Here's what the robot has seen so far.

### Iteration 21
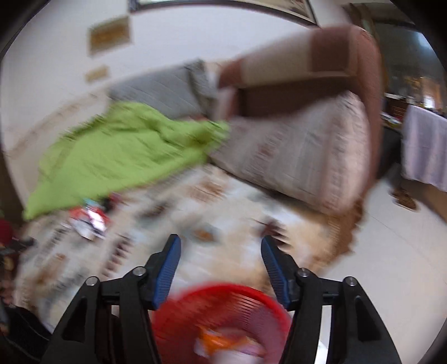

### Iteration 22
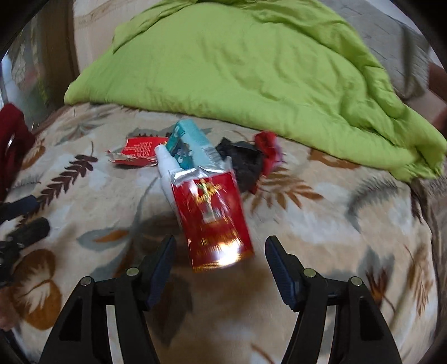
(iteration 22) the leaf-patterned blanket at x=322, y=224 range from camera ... 17 cm
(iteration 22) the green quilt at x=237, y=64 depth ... 29 cm
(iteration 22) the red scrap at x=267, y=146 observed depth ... 18 cm
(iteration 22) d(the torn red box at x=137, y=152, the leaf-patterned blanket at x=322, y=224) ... 25 cm
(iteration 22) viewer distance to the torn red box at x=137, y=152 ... 21 cm
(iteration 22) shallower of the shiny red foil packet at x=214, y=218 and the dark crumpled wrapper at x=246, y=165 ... the shiny red foil packet
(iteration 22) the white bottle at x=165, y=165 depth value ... 17 cm
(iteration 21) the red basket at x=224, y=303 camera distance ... 25 cm
